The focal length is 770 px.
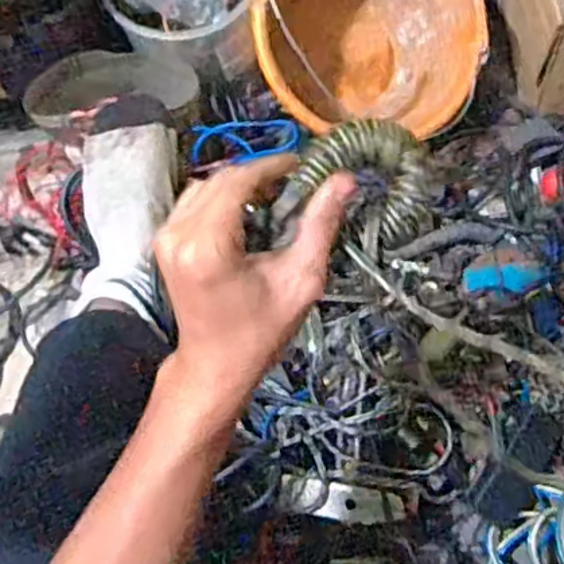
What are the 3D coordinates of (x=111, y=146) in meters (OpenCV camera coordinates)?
(-0.170, -0.136, 0.792)

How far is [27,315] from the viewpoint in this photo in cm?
87.7

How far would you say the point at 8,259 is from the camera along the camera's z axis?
90.6 cm

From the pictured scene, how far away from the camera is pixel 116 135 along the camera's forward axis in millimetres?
794

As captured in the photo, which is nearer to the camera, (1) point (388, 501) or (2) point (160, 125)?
(1) point (388, 501)

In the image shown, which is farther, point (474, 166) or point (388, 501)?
point (474, 166)

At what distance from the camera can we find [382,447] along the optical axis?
70.2 cm

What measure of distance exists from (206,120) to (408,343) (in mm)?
349

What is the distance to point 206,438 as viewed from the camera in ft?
1.278

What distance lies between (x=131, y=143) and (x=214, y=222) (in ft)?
1.507

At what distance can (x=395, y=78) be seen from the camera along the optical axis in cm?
93.1

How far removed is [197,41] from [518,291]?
0.439m

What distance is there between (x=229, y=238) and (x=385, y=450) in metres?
0.397

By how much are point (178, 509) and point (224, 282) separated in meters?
0.118

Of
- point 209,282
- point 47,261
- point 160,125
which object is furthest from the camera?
point 47,261

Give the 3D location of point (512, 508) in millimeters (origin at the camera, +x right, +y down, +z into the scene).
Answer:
(228, 224, 739)

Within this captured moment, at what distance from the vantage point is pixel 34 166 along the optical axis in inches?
36.92

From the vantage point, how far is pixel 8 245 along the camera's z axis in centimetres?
90.8

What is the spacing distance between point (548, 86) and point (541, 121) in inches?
1.77

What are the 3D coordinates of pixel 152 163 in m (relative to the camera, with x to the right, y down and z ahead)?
(-0.128, -0.119, 0.789)

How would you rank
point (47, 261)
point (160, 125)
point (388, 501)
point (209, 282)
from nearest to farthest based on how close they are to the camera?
point (209, 282) → point (388, 501) → point (160, 125) → point (47, 261)

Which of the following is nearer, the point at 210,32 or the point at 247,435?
the point at 247,435

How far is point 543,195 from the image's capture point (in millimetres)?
858
